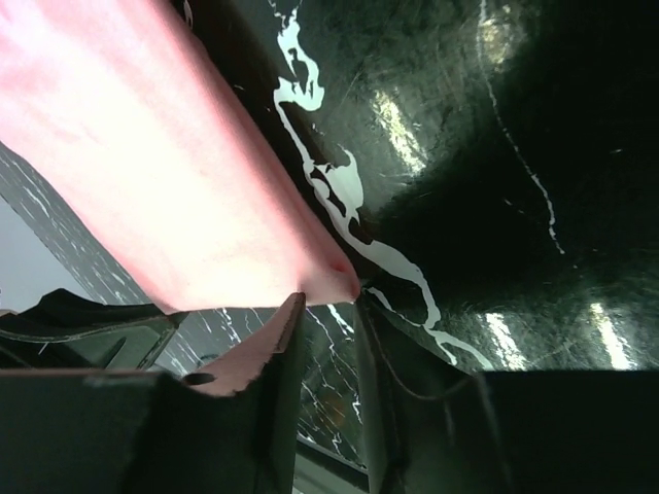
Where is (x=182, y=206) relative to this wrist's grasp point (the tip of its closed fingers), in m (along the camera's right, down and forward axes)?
(-0.062, -0.039, 0.022)

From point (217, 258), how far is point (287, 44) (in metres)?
0.108

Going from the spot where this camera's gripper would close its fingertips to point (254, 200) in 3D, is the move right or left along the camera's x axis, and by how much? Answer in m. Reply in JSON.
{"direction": "left", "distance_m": 0.024}

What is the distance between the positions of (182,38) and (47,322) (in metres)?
0.270

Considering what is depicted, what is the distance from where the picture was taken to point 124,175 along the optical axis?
0.190 metres

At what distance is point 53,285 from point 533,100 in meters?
0.809

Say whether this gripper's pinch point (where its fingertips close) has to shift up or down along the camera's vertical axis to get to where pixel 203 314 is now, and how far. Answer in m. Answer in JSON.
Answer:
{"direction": "down", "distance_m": 0.028}

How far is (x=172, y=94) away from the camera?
12.6cm

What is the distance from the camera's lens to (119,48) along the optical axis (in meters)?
0.128

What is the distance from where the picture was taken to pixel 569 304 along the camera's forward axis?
0.308 feet

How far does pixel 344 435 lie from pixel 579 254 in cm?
22.1

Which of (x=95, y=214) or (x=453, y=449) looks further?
(x=95, y=214)

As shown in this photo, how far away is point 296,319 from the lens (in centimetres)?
11.9

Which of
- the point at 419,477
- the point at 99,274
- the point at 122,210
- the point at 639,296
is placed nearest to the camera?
the point at 419,477

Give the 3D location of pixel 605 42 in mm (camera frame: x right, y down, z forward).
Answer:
(42, -32, 61)

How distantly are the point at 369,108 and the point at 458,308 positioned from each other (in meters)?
0.063

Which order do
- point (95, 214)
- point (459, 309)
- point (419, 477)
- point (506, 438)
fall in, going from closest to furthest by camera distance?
point (506, 438) → point (419, 477) → point (459, 309) → point (95, 214)

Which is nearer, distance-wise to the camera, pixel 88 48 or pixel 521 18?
pixel 521 18

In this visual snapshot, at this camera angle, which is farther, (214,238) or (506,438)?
(214,238)

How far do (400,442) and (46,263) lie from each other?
0.802 metres

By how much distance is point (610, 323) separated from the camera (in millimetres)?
90

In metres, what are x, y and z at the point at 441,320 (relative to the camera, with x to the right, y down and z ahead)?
(0.034, 0.022, 0.127)

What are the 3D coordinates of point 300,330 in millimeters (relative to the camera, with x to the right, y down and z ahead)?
(-11, 26, 130)

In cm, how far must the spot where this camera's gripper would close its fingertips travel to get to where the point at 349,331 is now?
2.7

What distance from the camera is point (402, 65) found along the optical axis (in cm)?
8.4

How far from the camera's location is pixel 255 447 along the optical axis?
6.0 centimetres

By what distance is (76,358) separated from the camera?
0.917 ft
